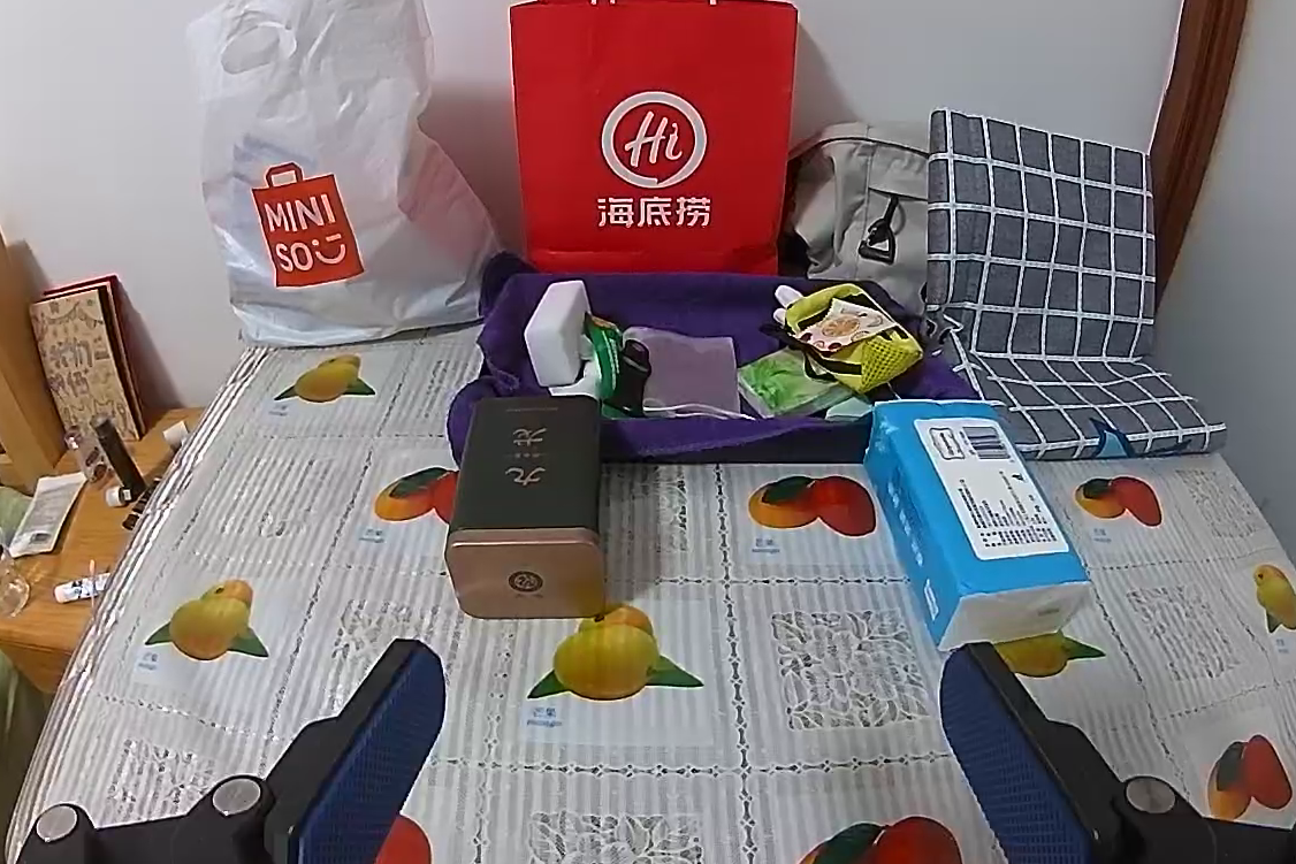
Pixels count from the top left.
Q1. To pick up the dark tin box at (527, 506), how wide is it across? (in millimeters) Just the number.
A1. 77

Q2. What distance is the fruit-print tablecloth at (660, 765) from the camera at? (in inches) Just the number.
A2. 12.5

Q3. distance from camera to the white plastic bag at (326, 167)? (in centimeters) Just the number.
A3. 43.3

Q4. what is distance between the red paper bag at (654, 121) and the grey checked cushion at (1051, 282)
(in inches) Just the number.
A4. 14.8

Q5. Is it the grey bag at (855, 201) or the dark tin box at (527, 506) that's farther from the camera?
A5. grey bag

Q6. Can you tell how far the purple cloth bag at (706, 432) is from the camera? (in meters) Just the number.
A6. 0.451

